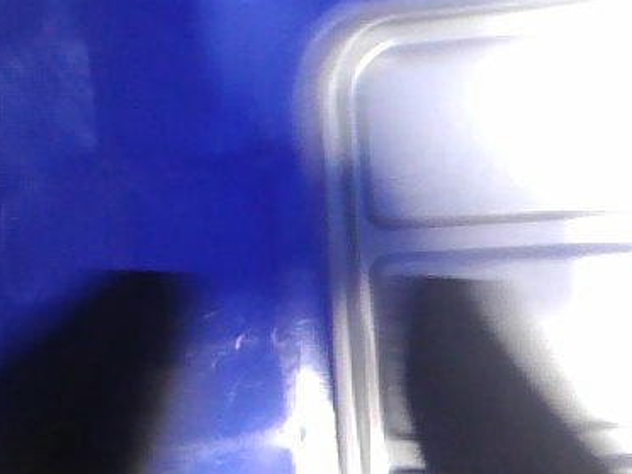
the spot at pixel <50, 313> depth estimate: 17 cm
z offset the spot at pixel <220, 347> from the spot at pixel <126, 445>: 7 cm
the spot at pixel <583, 94> distance from lens: 15 cm
the spot at pixel <381, 384> depth from viewpoint: 16 cm
